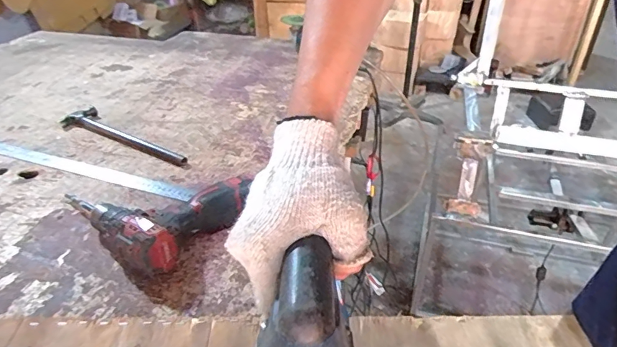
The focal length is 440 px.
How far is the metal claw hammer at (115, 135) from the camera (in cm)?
81.8
